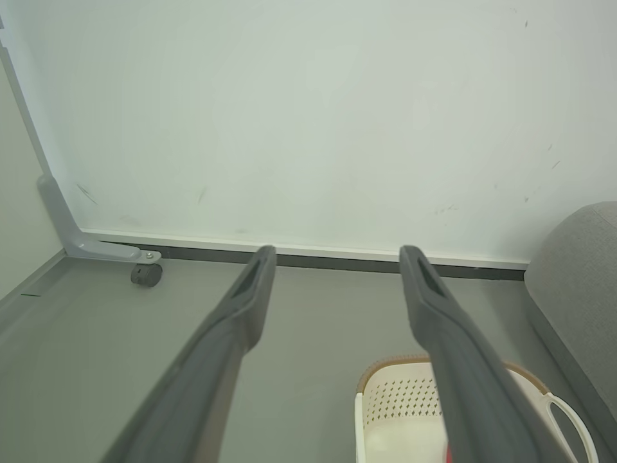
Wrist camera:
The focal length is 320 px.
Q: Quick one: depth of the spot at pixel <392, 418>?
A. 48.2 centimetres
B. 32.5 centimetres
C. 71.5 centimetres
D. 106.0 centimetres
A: A
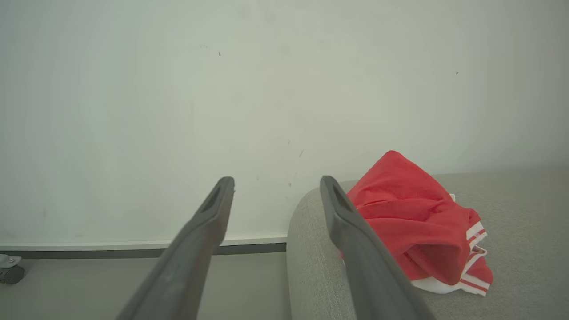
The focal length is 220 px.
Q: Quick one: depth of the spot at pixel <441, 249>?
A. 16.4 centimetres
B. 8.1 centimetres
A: A
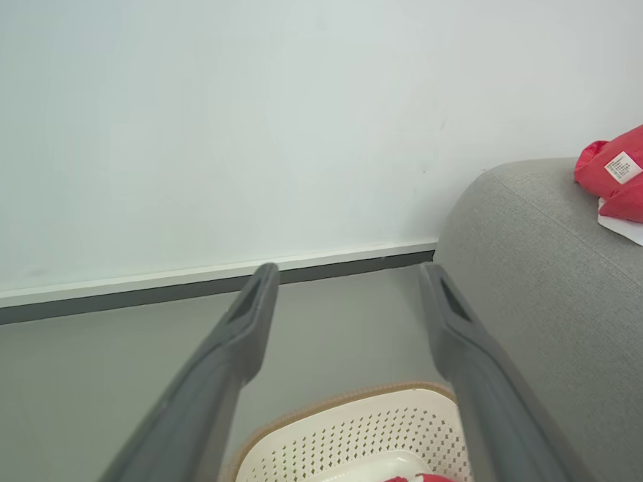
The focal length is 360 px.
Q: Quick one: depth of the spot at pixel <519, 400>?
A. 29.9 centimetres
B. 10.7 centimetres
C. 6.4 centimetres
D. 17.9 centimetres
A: C
